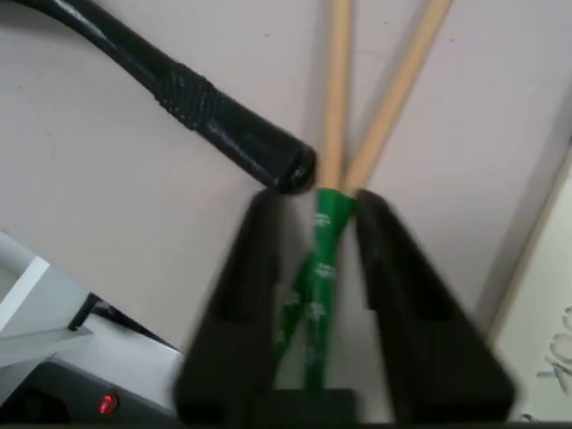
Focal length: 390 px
The camera's distance to point (x=35, y=142) comes out to 13.3 centimetres.
In camera coordinates, point (x=477, y=267) has a depth of 13.2 centimetres.
Along the camera's viewing axis, point (x=528, y=297) is 12.3 centimetres out.
From where the picture was taken, point (x=390, y=109) is about 13.6 centimetres away.
From point (x=477, y=267) to point (x=390, y=109) it is 6.2 centimetres.
